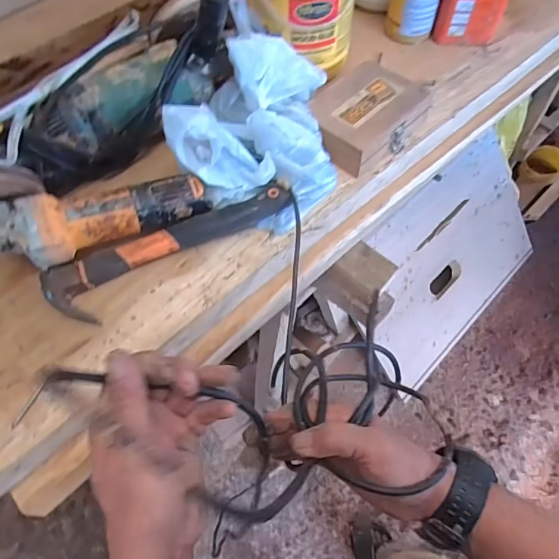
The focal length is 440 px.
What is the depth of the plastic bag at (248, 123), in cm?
58.6
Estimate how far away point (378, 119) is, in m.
0.615
